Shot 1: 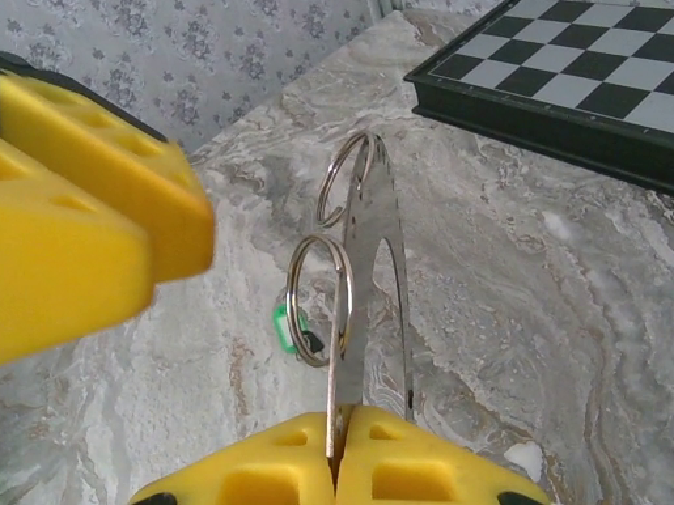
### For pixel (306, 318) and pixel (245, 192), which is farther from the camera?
Pixel (245, 192)

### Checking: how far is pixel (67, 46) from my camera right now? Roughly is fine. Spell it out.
Fifty-six centimetres

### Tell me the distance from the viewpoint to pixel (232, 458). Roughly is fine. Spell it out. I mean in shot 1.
Seven centimetres

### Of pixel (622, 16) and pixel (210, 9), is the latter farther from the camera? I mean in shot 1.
Yes

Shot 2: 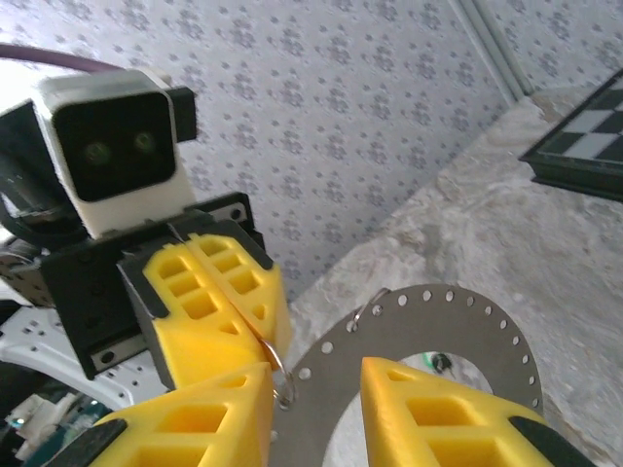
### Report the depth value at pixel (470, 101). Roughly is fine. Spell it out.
Seventy-seven centimetres

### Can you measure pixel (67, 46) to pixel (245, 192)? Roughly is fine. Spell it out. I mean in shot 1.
Twenty-seven centimetres

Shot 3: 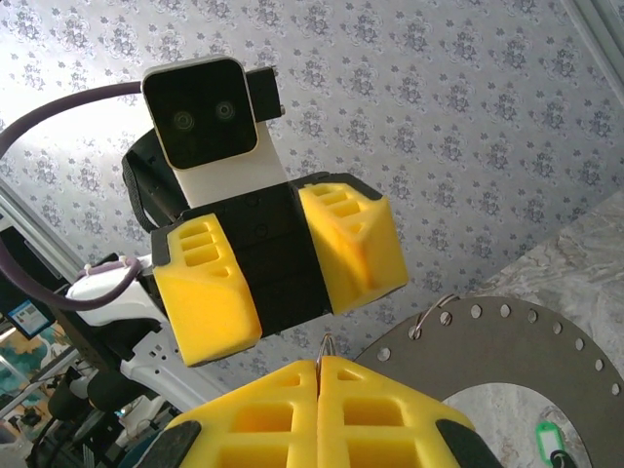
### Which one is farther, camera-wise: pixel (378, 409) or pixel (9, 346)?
Pixel (9, 346)

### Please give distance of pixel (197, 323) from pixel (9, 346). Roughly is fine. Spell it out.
Four hundred thirty-five centimetres

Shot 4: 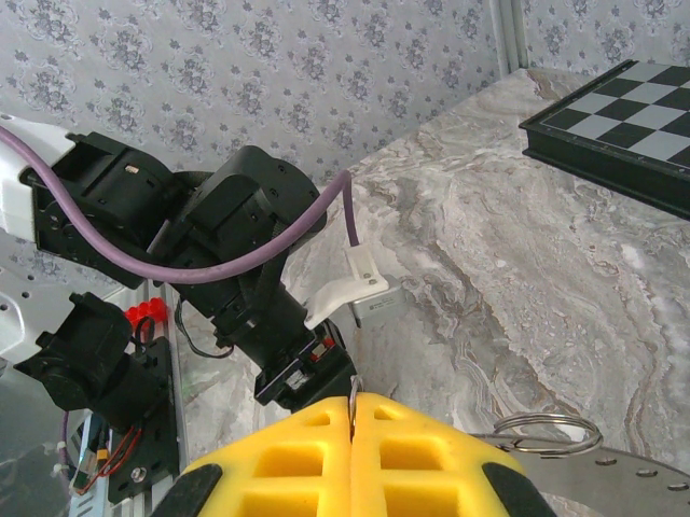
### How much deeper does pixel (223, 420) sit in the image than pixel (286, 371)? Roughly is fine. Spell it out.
Thirteen centimetres

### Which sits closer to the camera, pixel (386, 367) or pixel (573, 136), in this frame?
Pixel (386, 367)

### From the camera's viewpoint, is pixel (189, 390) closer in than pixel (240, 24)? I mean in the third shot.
Yes

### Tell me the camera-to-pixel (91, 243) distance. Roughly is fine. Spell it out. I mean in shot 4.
Twenty-three centimetres

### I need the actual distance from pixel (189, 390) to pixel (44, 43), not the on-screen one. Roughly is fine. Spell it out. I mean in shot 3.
Sixty-seven centimetres

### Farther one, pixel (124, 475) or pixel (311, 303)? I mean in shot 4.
Pixel (124, 475)

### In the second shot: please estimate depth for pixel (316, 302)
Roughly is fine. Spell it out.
Seventy centimetres

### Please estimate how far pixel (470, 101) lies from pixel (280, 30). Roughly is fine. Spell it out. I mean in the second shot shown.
Forty centimetres

